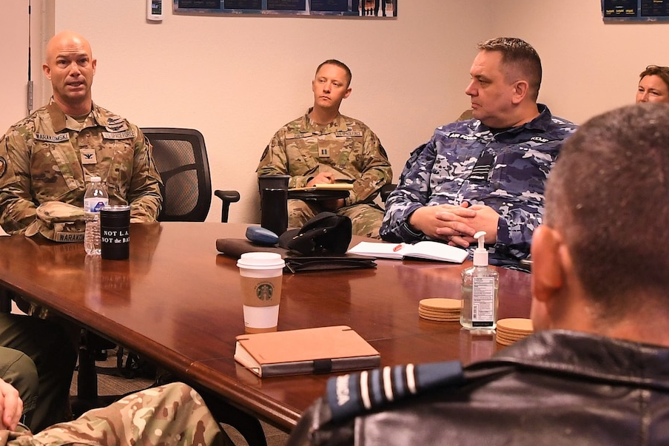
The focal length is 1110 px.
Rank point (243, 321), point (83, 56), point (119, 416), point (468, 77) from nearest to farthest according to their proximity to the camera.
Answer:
point (119, 416) → point (243, 321) → point (83, 56) → point (468, 77)

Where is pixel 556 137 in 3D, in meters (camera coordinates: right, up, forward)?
(0.78, 0.30, 3.90)

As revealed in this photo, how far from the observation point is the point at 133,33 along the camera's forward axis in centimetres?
616

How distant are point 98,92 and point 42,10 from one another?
0.56 meters

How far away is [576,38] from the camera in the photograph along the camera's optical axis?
6.60 m

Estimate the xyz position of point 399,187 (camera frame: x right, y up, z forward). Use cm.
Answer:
(24, 13, 419)

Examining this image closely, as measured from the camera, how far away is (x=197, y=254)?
3395 mm

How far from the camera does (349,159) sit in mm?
6432

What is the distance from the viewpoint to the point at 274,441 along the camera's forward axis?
4.04 metres

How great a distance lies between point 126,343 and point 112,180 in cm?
247

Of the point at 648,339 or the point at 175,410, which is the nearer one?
the point at 648,339

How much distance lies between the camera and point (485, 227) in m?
3.55

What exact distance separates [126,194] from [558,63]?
3.12 meters

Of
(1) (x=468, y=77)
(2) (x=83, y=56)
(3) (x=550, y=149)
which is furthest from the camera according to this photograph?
(1) (x=468, y=77)

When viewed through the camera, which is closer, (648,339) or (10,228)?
(648,339)

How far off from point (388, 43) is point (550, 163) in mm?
3204

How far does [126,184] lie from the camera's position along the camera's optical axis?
4750mm

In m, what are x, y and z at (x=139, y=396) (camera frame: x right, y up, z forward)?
(-0.34, -0.31, 1.92)

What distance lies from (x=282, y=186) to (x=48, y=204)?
0.83 m

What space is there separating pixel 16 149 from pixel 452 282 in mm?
2267

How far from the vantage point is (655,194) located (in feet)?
3.26

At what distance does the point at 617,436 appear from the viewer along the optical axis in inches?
35.2

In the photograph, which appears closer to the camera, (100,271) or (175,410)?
(175,410)
